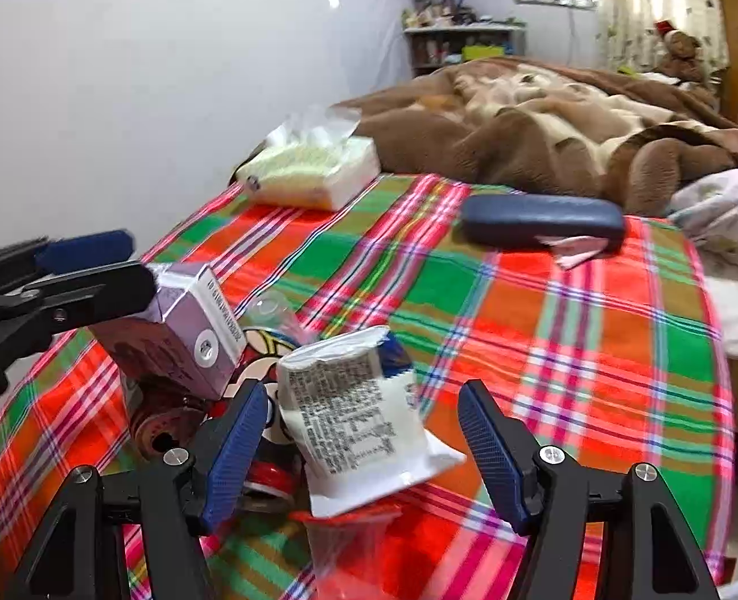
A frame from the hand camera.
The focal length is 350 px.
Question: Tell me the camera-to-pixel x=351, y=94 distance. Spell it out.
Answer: One thousand five hundred seventy-nine millimetres

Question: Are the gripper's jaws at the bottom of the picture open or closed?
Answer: The gripper is open, with a wide gap between its two jaws.

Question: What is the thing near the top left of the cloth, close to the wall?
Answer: It is a pack of tissues with a tissue sticking out of the top.

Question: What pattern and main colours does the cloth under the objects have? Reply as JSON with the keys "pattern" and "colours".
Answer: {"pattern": "plaid", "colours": ["red", "green", "white"]}

